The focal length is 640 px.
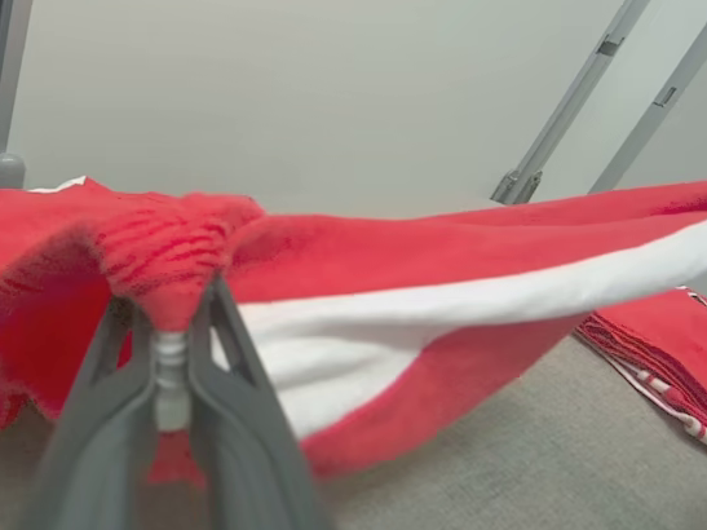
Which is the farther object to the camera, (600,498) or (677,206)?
(600,498)

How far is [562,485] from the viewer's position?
326 millimetres

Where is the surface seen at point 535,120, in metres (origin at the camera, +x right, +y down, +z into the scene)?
(0.322, -0.266, 1.258)

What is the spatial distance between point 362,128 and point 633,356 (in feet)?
1.92

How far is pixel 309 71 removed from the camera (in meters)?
0.81

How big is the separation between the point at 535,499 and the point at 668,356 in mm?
174

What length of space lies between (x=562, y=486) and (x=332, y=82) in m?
0.64

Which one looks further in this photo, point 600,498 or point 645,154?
point 645,154

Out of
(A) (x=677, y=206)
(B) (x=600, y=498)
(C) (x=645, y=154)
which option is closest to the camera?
(A) (x=677, y=206)

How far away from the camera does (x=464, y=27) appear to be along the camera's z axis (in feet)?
3.12

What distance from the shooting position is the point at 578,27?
45.12 inches

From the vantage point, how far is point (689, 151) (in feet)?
4.07

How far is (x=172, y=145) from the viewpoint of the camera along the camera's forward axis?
2.392ft

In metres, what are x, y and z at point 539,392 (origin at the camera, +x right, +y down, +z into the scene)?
(0.098, 0.069, 0.383)

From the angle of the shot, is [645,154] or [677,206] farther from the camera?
[645,154]

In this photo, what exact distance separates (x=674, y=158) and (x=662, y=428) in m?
0.97

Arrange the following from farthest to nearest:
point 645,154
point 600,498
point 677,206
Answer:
point 645,154 → point 600,498 → point 677,206

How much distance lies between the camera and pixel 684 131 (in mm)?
1241

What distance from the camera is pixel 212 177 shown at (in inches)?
31.44

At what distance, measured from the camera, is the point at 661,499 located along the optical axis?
0.35 meters

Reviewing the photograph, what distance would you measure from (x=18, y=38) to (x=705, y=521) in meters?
0.61

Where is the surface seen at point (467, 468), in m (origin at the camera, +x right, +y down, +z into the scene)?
(0.048, 0.090, 0.304)

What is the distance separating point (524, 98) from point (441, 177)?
7.52 inches
